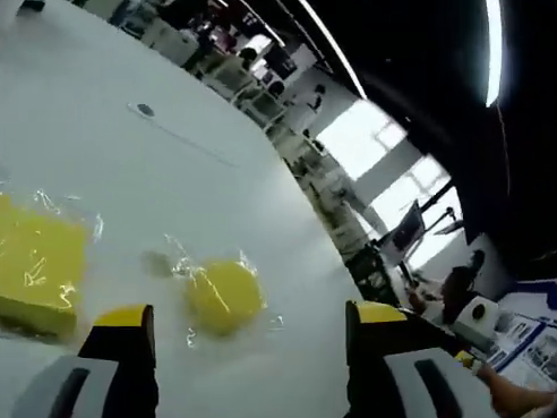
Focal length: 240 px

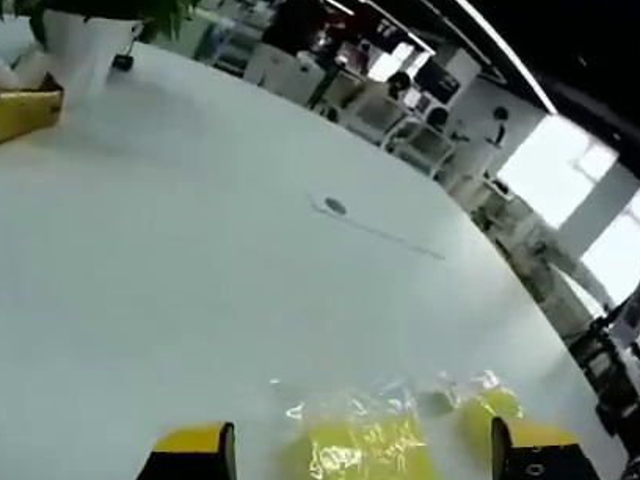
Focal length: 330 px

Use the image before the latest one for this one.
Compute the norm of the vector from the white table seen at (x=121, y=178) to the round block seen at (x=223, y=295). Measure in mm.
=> 184 mm
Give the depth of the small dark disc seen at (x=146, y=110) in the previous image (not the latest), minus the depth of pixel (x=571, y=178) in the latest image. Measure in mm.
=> -3721 mm
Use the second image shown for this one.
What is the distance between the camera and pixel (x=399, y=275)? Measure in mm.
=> 458 mm
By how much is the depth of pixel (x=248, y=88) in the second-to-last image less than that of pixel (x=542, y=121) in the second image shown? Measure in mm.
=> 1941 mm
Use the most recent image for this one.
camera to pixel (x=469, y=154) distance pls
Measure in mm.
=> 3299 mm
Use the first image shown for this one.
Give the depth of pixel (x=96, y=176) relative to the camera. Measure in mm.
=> 212 mm
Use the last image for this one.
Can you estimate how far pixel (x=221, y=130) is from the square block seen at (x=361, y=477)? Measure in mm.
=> 517 mm
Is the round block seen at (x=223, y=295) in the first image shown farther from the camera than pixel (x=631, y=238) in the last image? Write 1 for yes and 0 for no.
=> 0
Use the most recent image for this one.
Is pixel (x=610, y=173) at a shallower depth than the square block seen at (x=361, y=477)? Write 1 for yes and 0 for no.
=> 0
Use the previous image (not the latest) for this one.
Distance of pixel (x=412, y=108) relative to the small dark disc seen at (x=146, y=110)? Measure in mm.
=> 4788 mm
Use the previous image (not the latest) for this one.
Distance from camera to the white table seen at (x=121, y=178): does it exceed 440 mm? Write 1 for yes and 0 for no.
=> 0
